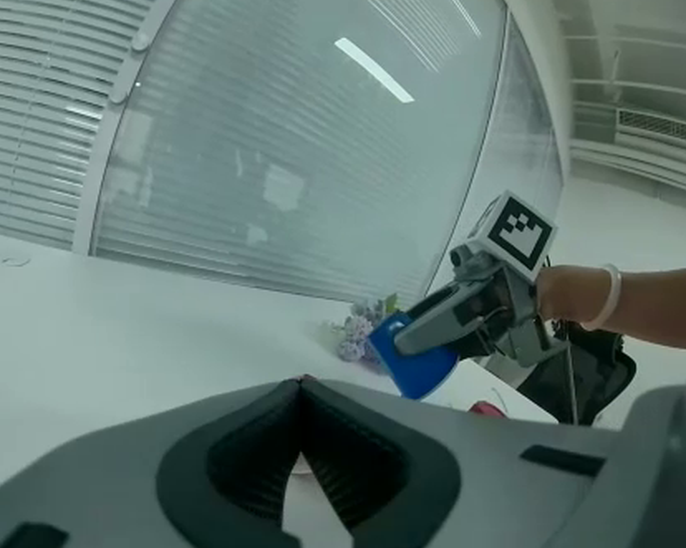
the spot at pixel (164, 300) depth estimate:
320 millimeters
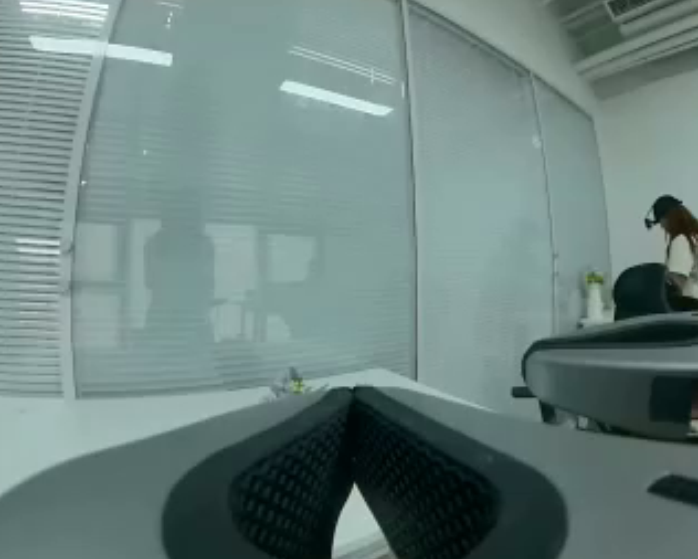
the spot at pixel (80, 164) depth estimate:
664 millimeters
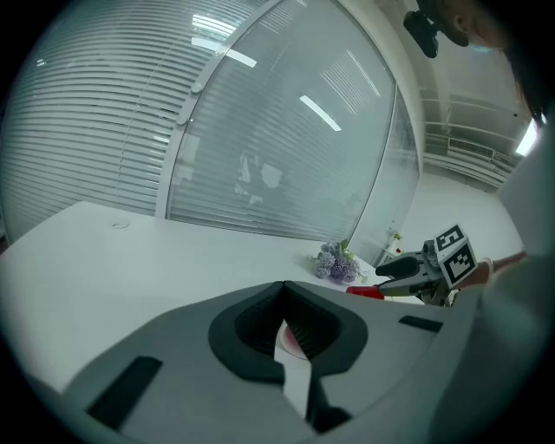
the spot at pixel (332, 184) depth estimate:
624 millimeters
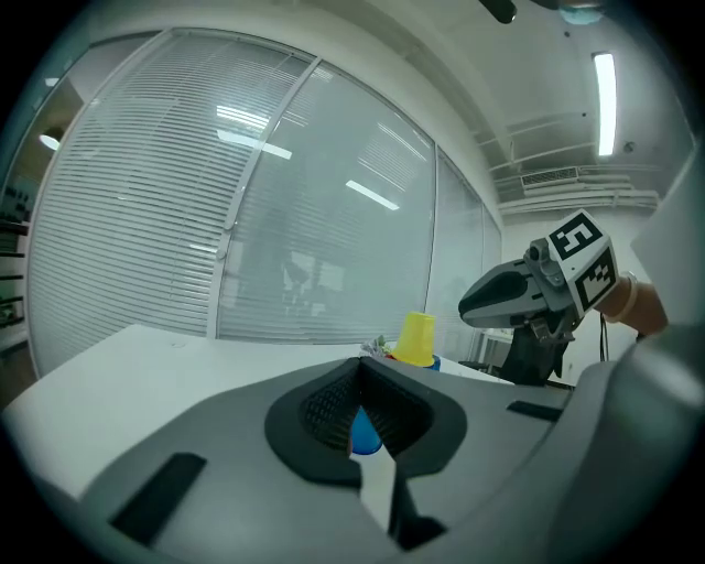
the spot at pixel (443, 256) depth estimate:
1159 millimeters
